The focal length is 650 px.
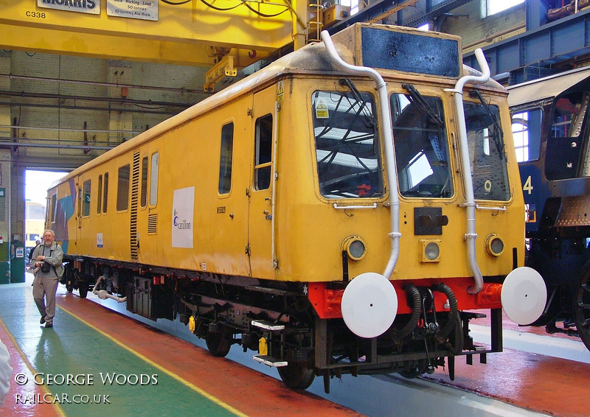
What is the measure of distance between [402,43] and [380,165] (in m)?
1.27

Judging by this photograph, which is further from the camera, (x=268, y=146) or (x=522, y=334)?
(x=522, y=334)

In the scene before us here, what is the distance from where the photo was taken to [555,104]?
8133mm

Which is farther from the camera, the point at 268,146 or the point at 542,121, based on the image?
the point at 542,121

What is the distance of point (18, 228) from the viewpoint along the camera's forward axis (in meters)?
25.9

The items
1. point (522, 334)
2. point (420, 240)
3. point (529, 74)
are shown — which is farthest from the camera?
point (529, 74)

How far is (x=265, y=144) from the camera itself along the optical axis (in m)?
6.26

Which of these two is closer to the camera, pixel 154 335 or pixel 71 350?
pixel 71 350

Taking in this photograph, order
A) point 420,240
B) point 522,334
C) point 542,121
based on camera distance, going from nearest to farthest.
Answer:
point 420,240
point 542,121
point 522,334

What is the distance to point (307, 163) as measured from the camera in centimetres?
571

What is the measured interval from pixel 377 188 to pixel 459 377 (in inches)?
113

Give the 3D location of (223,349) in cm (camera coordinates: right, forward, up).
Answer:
(-94, 852, -184)

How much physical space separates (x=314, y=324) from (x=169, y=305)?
4.99 metres

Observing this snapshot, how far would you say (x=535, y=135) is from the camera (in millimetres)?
8328

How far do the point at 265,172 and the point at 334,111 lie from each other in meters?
0.88

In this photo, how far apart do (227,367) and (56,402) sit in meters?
2.25

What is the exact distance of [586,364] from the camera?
8094mm

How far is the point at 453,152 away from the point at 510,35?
12.5 metres

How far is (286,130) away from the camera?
19.1 feet

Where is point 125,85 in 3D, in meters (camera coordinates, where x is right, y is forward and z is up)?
(-6.33, 24.33, 4.60)

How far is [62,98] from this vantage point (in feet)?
79.7

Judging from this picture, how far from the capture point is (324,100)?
592cm

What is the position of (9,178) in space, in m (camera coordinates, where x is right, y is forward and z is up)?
(-10.51, 24.08, 1.10)
